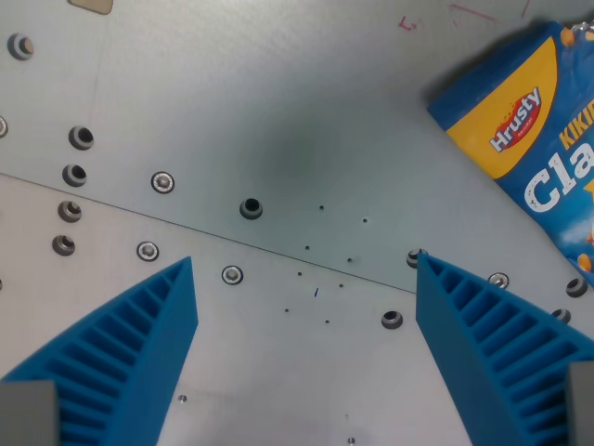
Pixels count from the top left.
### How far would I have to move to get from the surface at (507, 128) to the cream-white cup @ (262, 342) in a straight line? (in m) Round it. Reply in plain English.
This image doesn't seem to have a cream-white cup in it.

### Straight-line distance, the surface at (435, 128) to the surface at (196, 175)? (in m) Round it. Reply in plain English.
The distance is about 0.18 metres.

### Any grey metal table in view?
yes

